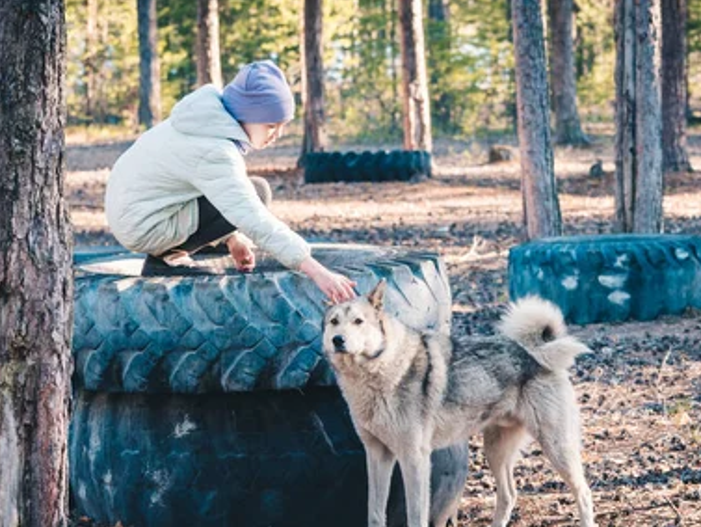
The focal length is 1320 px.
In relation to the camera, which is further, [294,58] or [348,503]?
[294,58]

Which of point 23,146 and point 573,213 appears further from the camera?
point 573,213

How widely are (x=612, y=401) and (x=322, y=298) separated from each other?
4.07 meters

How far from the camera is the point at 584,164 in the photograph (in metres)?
27.8

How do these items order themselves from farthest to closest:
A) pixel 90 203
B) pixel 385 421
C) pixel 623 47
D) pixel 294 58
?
1. pixel 294 58
2. pixel 90 203
3. pixel 623 47
4. pixel 385 421

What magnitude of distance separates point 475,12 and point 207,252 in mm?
45160

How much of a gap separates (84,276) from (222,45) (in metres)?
42.8

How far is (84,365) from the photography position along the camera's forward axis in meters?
6.23

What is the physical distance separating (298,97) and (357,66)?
7.39 metres

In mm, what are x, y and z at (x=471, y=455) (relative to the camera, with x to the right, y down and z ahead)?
(786, 1245, 8532)

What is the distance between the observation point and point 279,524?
6.25 metres

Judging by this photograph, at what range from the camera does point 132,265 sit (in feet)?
24.7

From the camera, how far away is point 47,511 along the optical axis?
5.12 meters

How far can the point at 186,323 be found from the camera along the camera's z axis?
6060 mm

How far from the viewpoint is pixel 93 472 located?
648 centimetres

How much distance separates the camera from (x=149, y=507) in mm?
6280

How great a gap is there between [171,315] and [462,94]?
39.4m

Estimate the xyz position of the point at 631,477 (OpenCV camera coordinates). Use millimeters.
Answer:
(1619, 1232, 7569)

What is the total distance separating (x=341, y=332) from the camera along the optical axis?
587 centimetres

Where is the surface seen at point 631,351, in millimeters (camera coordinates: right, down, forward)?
(2411, 751, 11310)

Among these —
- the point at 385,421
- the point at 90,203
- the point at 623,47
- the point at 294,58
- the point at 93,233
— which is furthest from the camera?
the point at 294,58

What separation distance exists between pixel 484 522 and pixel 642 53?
959 centimetres

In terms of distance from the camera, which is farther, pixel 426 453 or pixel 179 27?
pixel 179 27
